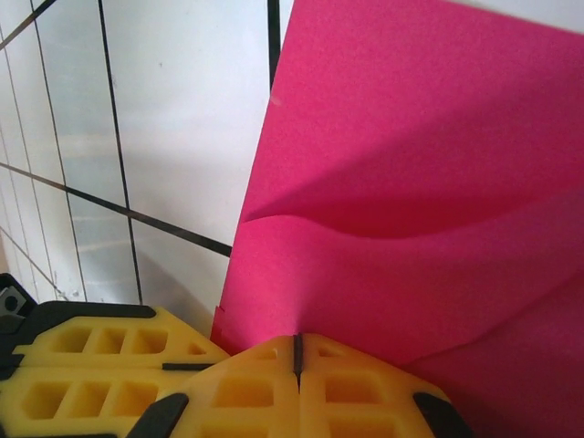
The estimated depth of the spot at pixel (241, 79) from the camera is 9.2 centimeters.
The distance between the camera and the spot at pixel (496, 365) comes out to 6.1 centimeters.
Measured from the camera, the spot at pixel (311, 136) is 7.9 centimeters away.
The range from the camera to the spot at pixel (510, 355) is 5.9 centimeters.
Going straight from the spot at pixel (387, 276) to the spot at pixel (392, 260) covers 0.4 centimeters.
